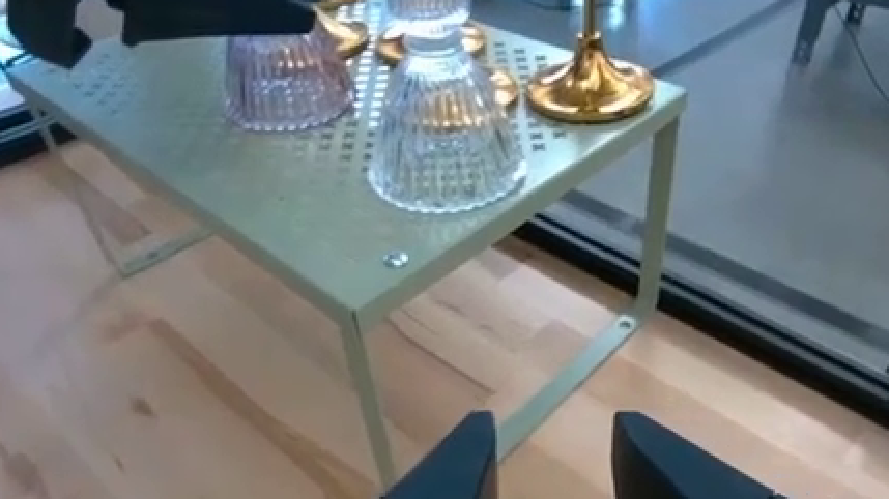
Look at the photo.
1. How much reach is still needed along the approach axis to get level with the gold holder at (587,90), in mm? Just the number.
258
2. What is the vertical displacement of the gold holder at (587,90) from the gripper axis in the tool frame, in mm? Just the number. Positive means up.
52
3. Align with the gold holder at (587,90): left or right?
right
